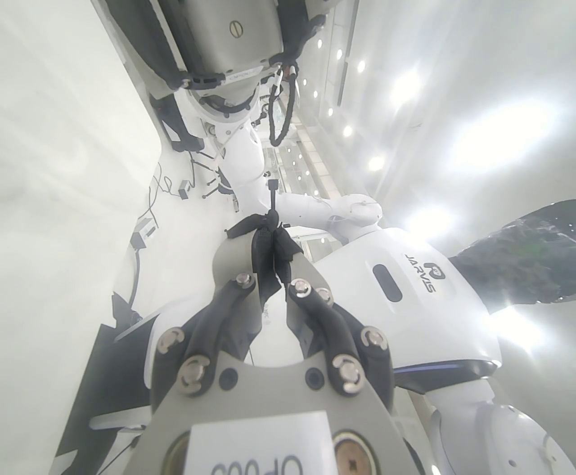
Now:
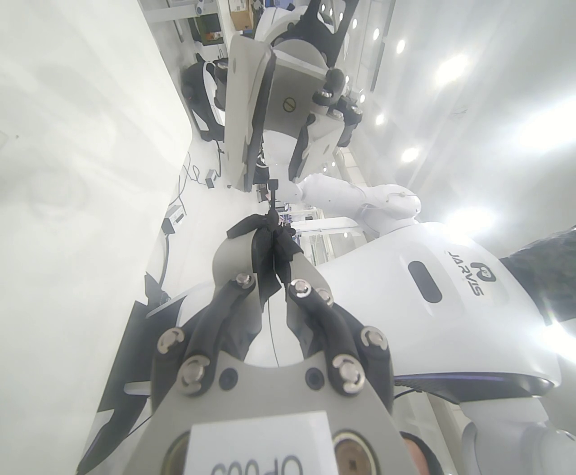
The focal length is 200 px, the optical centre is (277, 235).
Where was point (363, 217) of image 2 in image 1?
[334, 227]
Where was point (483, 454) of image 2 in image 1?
[447, 438]
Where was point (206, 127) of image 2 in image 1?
[177, 138]
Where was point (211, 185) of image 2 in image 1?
[185, 196]
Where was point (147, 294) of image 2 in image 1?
[115, 316]
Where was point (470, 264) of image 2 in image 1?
[423, 265]
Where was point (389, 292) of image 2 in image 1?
[357, 294]
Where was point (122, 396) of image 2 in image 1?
[87, 435]
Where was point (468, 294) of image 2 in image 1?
[423, 292]
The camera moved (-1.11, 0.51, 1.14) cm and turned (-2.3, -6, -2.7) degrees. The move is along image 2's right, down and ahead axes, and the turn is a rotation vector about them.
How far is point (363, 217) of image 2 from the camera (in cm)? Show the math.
In image 1: (334, 227)
Lens distortion: small
Without the rotation = (334, 227) rotated by (2.3, 6, 2.7) degrees = (358, 222)
Shift in x = 358 - 363 = -5 px, too small to triangulate
Depth by eye: about 51.1 cm
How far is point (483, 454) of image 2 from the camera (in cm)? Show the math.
In image 1: (447, 438)
Lens distortion: small
Without the rotation = (447, 438) rotated by (2.3, 6, 2.7) degrees = (468, 449)
Shift in x = 468 - 483 = -15 px
Pixels from centre = 468 - 277 = 191 px
Depth = (focal length * move right - pixels from centre * move ahead) / shift = (200 * (-1.11) - 191 * 1.14) / (-15) = (-222 - 217.74) / (-15) = -439.74 / (-15) = 29.3 cm
